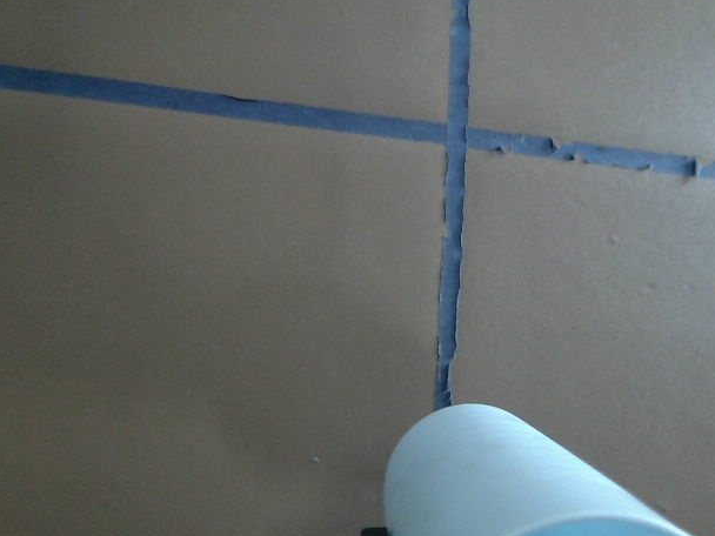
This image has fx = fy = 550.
the point at (600, 233) z-depth: 26.0 centimeters
Euclidean the point at (225, 74)–the point at (600, 233): 18.6 centimeters
the point at (695, 146) range from camera: 27.5 centimeters
